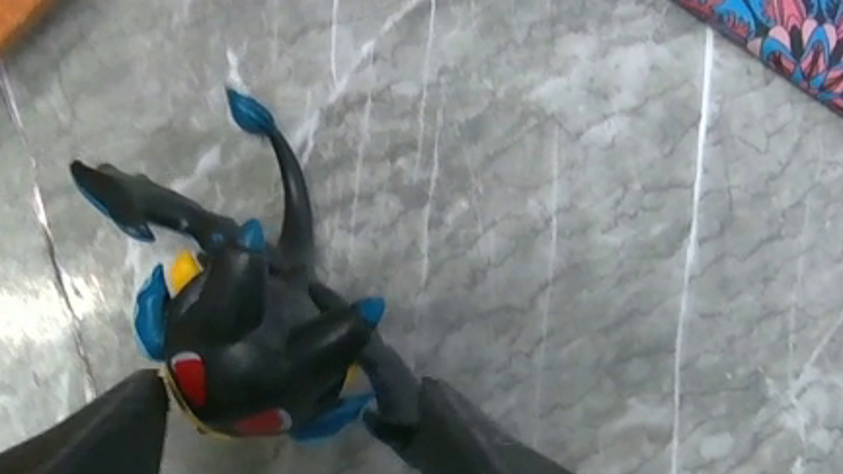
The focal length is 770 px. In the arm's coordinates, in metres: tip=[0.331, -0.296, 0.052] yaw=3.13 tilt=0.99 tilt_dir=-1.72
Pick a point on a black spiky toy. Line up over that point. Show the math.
Black spiky toy: at (256, 346)
Going straight down, the gripper lands at: (291, 392)
Offset right in the image ≈ -0.009 m
Offset up in the image ≈ 0.009 m
Image right, in the arm's axes = (cos(yaw), sin(yaw)) = (cos(3.13), sin(3.13)) = (-1.000, 0.012)
Image up, in the arm's axes = (-sin(yaw), cos(yaw)) = (-0.012, -1.000)
Move = offset right × image right + offset up × image up = -0.009 × (-1.000, 0.012) + 0.009 × (-0.012, -1.000) = (0.009, -0.009) m
New position = tip + move = (0.331, -0.296) + (0.009, -0.009) = (0.340, -0.305) m
Length of the move = √(0.009² + (-0.009)²) = 0.013 m
Lined up before moving (within 0.02 m)? 0.013 < 0.02, so yes
